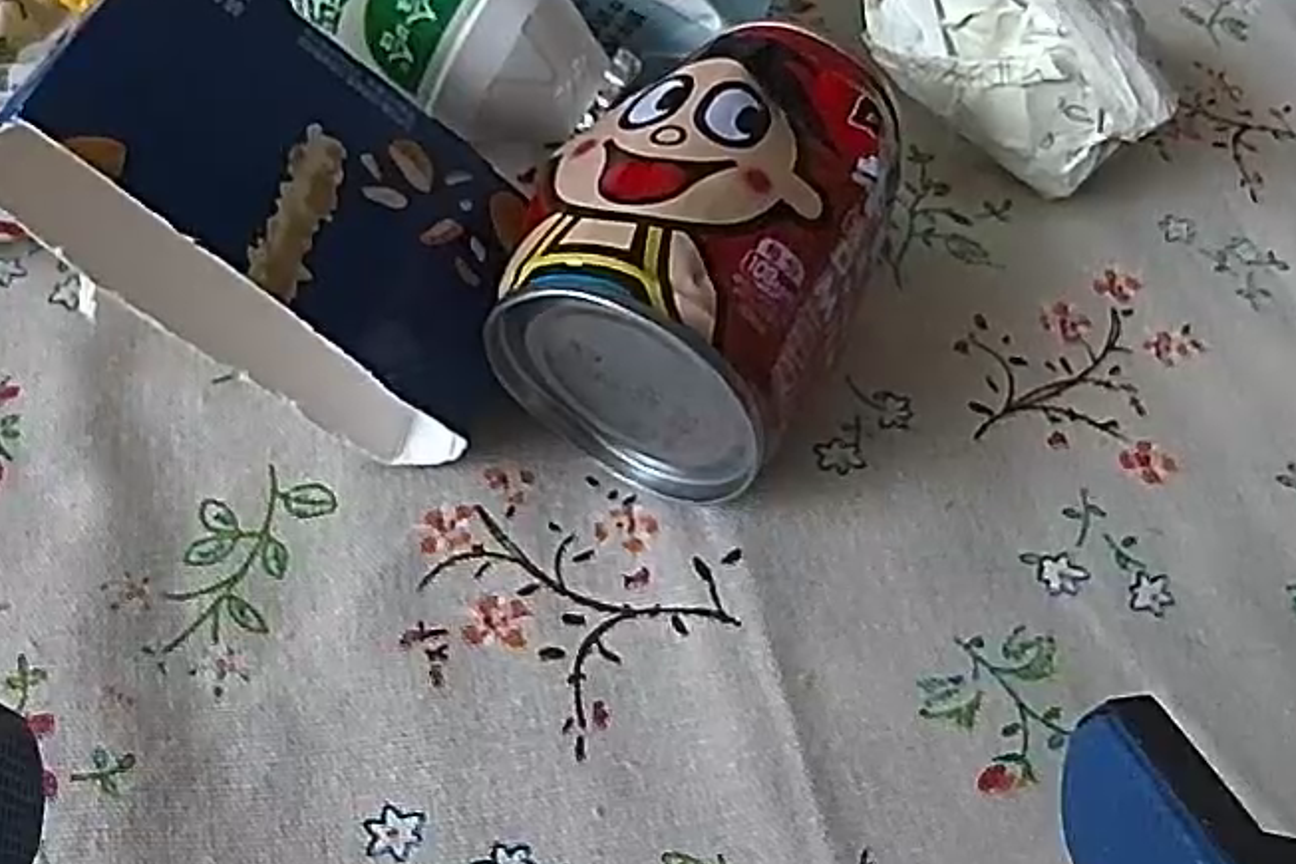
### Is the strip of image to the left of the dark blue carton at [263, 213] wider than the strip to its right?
no

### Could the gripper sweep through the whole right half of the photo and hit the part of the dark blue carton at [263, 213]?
no

